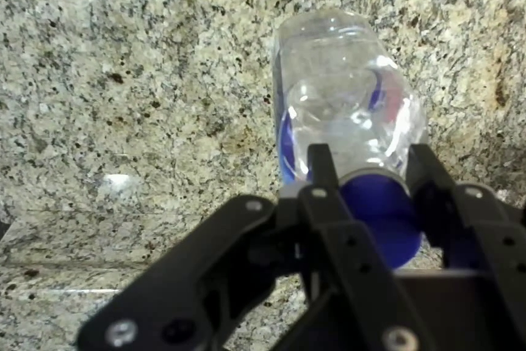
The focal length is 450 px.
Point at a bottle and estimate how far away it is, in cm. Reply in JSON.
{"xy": [347, 104], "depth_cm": 20.0}
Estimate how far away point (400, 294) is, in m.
0.08
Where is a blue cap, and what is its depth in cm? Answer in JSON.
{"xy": [374, 194], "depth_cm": 15.5}
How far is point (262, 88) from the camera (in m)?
0.43
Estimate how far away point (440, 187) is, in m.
0.14
